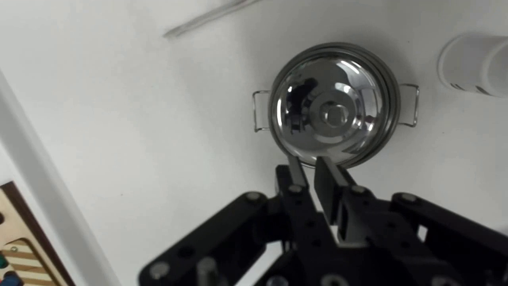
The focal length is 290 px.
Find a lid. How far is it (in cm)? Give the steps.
Location: (334, 98)
Opposite edges: (270, 102), (399, 107)
Apparent size = √((399 - 270)² + (107 - 102)²) = 129 px
Physical size ≈ 9.3 cm
Distance from the camera = focal length × physical size / apparent size = 290 × 9.3 / 129 = 20.9 cm
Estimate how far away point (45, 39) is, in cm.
26.3
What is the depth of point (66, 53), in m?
0.266
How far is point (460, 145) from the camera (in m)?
0.258
